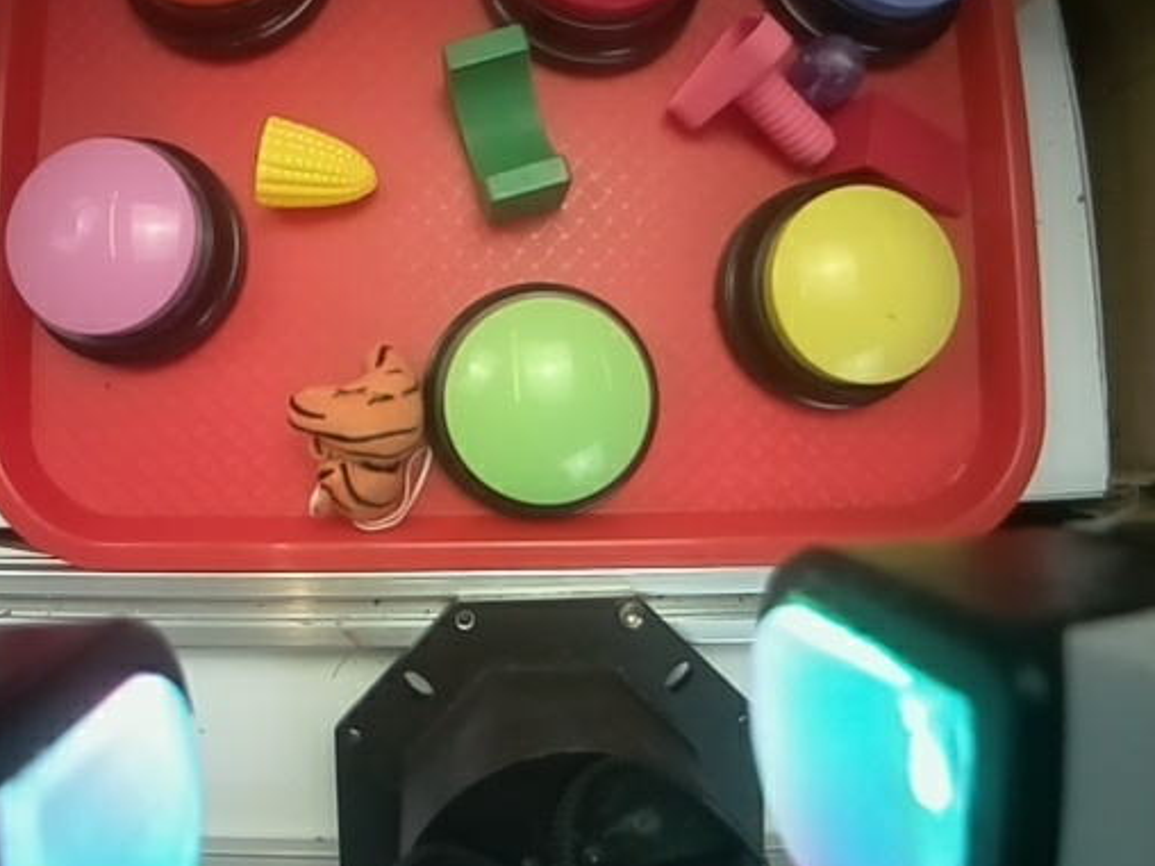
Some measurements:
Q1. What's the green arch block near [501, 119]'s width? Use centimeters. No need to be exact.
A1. 3 cm.

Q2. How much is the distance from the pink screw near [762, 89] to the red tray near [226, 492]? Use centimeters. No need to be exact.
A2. 25 cm.

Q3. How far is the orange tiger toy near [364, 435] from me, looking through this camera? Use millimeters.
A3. 245 mm.

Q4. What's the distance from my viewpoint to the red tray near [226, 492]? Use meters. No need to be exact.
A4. 0.29 m.

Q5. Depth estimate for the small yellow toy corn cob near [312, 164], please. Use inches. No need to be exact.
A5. 10 in.

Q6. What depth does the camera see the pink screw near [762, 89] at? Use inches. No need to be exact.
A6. 10 in.

